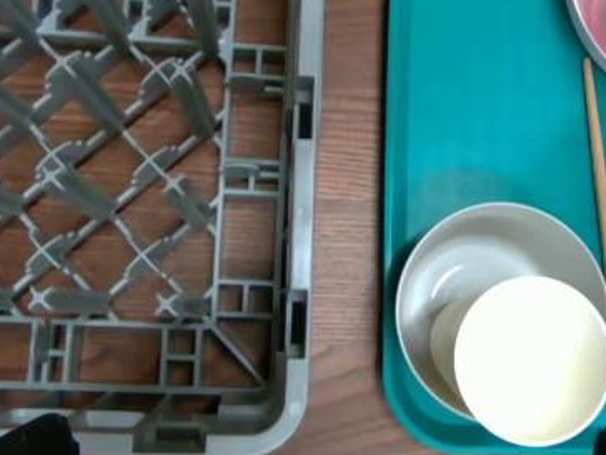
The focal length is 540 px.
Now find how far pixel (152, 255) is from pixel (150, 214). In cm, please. 3.2cm.
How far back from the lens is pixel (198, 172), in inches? 13.2in.
